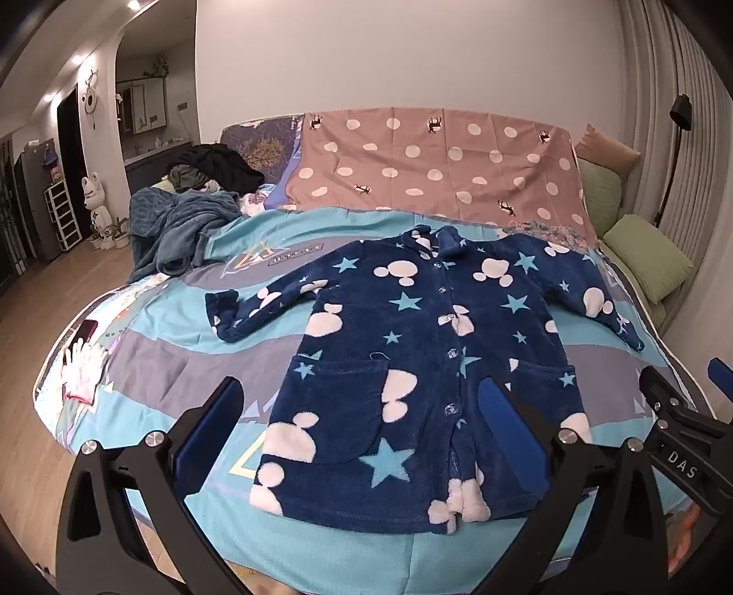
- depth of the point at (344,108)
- 1239 millimeters
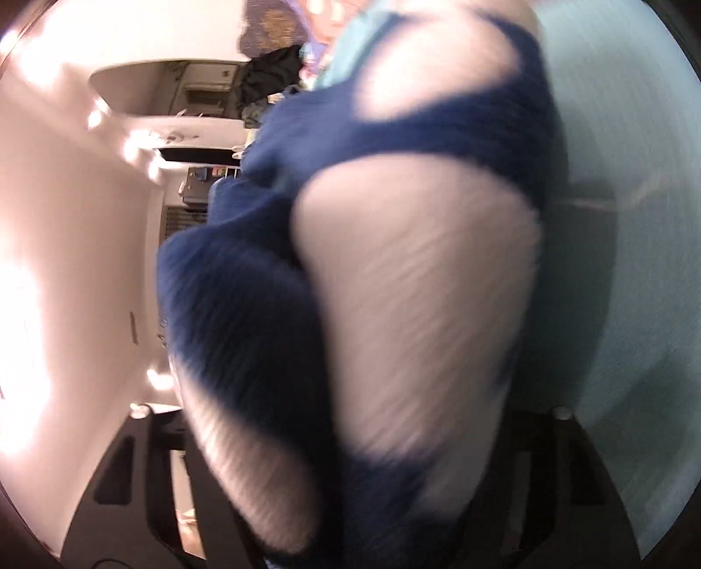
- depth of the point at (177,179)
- 3926 millimeters
